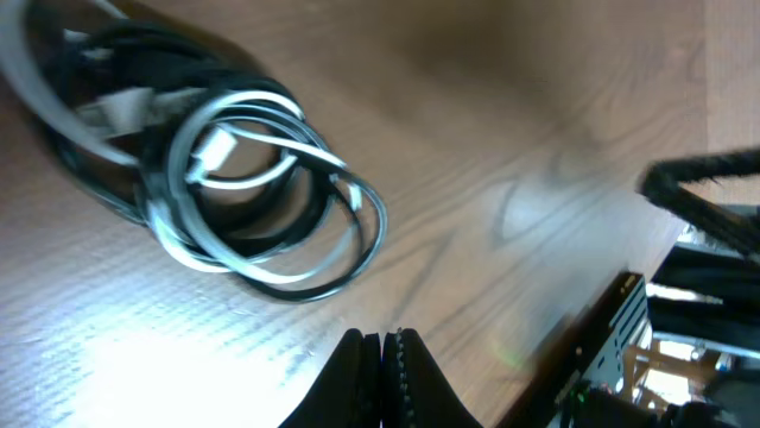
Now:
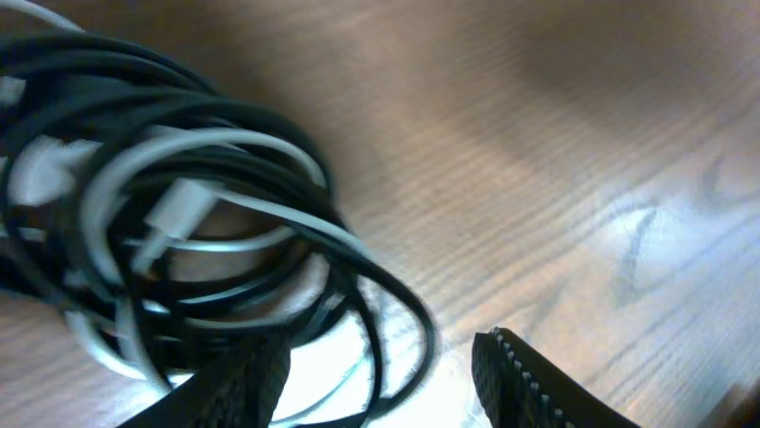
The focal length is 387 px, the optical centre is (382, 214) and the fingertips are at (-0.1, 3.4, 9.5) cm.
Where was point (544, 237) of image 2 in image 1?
[442, 196]
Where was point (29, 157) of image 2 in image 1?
[126, 99]
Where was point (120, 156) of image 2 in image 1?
[205, 103]
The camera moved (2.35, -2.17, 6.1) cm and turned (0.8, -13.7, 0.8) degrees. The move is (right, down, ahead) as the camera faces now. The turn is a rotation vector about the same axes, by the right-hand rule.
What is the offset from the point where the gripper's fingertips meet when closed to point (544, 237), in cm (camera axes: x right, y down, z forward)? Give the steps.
Same point in image 1: (442, 196)
Lens distortion: small
Corrected for the turn = (442, 196) rotated by (-0.8, 13.7, -0.8) degrees = (542, 199)
Shift in y = 199 - 237 = -38 px
Pixels from centre = 199 - 214 = -15 px
Depth = (focal length * move down - pixels from centre * move ahead) / shift = (387 * (-2.17) - (-15) * 6.1) / (-38) = (-839.79 - (-91.5)) / (-38) = -748.29 / (-38) = 19.7 cm
Right of the camera = (x - centre x) * depth / focal length = (544 - 382) * 19.7 / 387 = 8.2 cm
Down from the camera = (y - centre y) * depth / focal length = (237 - 214) * 19.7 / 387 = 1.2 cm
Offset = (right, down, depth) - fingertips = (8.2, 1.2, 19.7) - (-0.1, 3.4, 9.5) = (8.3, -2.2, 10.2) cm
Is that point where the fingertips would close? no
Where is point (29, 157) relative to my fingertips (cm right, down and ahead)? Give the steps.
Same point in image 1: (126, 99)
Lens distortion: small
Corrected for the turn = (126, 99) rotated by (-0.8, 13.7, -0.8) degrees = (242, 120)
Shift in x = 242 - 29 = 213 px
Pixels from centre = 242 - 382 = -140 px
Depth = (focal length * move right - pixels from centre * move ahead) / shift = (387 * 2.35 - (-140) * 6.1) / 213 = (909.45 - (-854)) / 213 = 1763.45 / 213 = 8.3 cm
Right of the camera: about -7.7 cm
Down from the camera: about -1.2 cm
Offset = (right, down, depth) - fingertips = (-7.7, -1.2, 8.3) - (-0.1, 3.4, 9.5) = (-7.6, -4.6, -1.2) cm
Is that point where the fingertips would close? no
